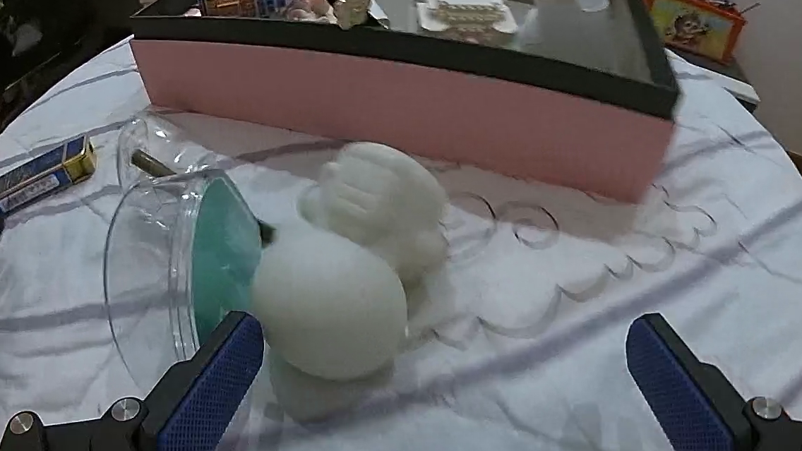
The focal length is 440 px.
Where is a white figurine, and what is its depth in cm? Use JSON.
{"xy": [373, 196], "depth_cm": 11.7}
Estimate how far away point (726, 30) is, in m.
0.929
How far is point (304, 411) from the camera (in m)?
0.109
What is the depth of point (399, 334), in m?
0.112
